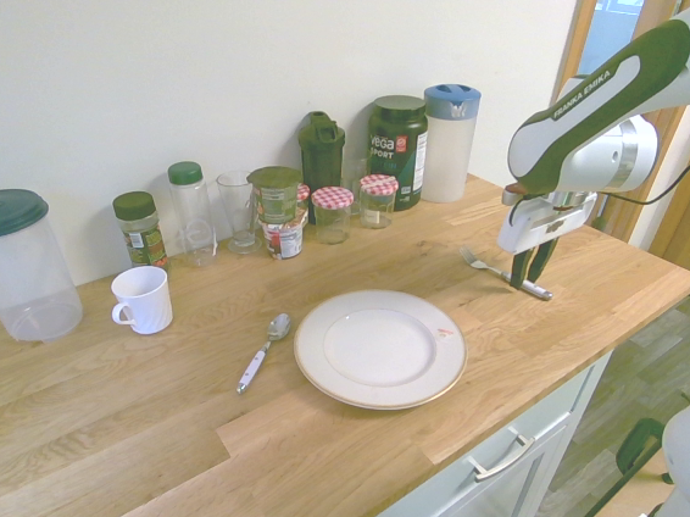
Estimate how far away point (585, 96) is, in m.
0.508
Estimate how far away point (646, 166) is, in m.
0.587
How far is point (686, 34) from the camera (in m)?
0.415
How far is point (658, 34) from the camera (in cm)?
43.0
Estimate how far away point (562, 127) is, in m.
0.541
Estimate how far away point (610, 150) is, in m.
0.576
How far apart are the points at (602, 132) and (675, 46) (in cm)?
10.3
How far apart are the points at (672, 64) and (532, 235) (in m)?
0.343
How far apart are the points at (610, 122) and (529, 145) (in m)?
0.104
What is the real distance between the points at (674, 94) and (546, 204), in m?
0.292
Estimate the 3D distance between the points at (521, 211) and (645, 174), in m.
0.161
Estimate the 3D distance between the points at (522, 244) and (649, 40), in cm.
34.2
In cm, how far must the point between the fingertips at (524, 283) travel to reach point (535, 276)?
2.6
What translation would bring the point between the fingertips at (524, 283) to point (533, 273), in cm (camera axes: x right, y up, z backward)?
1.9, 1.8, -0.8
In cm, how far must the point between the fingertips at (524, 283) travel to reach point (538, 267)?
3.6
